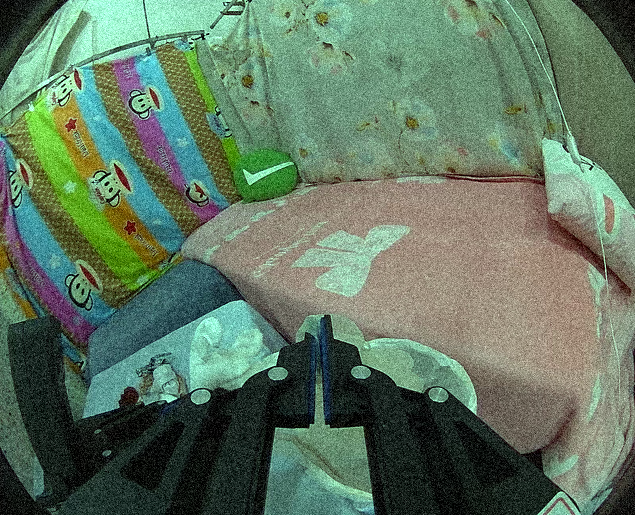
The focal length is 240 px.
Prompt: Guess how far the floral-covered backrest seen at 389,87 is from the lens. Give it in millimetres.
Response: 669 millimeters

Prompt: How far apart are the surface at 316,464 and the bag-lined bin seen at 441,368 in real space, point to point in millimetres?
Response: 221 millimeters

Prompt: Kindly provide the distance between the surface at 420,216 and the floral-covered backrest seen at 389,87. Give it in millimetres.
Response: 493 millimeters

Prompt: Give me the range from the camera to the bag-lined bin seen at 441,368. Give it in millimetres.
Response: 310 millimeters

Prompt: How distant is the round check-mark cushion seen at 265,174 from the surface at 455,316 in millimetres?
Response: 1170 millimeters

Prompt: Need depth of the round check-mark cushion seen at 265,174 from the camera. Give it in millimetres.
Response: 1230 millimeters

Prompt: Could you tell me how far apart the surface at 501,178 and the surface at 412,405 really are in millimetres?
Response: 873 millimeters

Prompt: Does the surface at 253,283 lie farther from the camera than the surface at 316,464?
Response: yes

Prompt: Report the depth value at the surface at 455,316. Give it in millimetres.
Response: 340 millimeters

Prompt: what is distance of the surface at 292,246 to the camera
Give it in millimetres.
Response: 712 millimeters

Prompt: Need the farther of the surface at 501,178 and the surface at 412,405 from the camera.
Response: the surface at 501,178

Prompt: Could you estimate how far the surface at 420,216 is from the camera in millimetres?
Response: 625 millimeters

